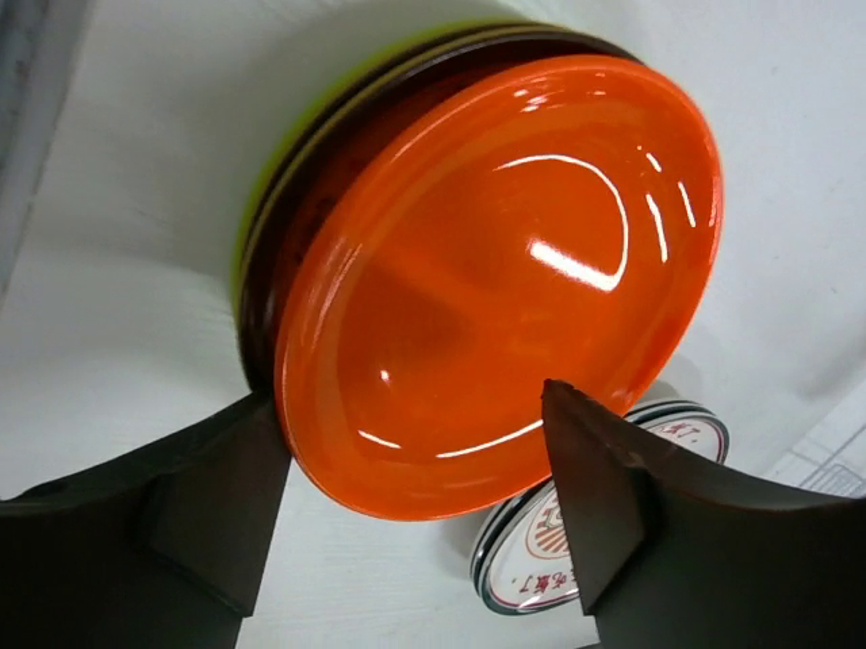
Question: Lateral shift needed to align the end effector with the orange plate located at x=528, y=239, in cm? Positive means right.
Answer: 3.5

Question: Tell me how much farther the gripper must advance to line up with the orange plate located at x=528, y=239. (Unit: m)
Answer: 0.045

